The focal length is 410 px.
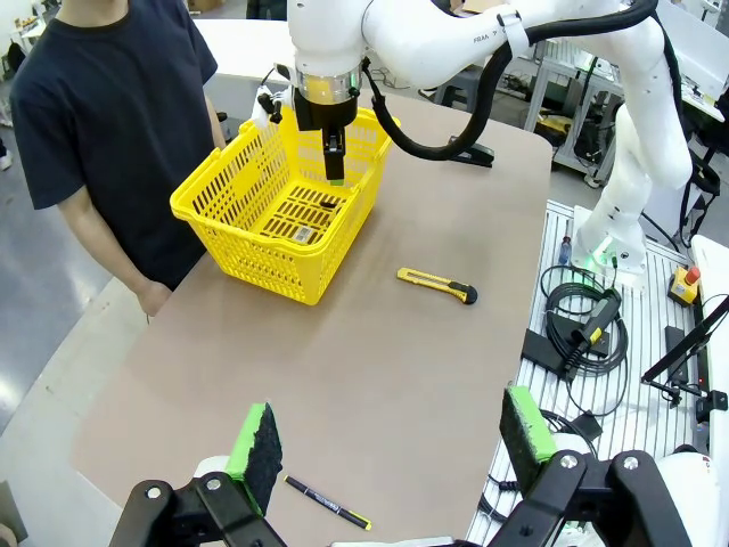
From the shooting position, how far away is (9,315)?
5.401 ft

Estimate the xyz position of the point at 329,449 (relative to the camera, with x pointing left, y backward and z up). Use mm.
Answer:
(44, -540, -243)

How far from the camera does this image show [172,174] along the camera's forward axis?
720mm

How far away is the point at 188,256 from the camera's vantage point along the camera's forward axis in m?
0.862

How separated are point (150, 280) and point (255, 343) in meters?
0.362

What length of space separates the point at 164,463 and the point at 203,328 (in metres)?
0.232

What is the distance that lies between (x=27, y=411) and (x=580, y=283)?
85.33 inches

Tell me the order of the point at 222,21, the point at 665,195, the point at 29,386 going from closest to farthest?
the point at 29,386
the point at 222,21
the point at 665,195

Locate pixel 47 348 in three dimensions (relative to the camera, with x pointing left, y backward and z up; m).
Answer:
(1.514, -1.554, -0.351)

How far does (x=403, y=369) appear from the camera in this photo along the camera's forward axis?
61.6cm

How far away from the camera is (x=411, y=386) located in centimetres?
60.0

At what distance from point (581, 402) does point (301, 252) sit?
629 mm

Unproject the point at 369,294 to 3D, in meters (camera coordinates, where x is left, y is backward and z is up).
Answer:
(-0.014, -0.698, -0.033)

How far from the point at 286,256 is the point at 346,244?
17.6 centimetres

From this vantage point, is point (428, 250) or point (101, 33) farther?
point (428, 250)

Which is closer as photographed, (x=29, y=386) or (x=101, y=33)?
(x=101, y=33)

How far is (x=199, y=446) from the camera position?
53.1cm

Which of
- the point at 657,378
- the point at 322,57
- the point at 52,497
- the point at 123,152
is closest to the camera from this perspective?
the point at 322,57

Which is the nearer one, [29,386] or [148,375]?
[148,375]

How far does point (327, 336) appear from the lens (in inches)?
25.52

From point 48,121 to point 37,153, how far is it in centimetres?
5.8

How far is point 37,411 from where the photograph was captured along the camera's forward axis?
1.353 meters

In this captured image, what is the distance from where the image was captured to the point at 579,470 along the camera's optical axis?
8.4cm
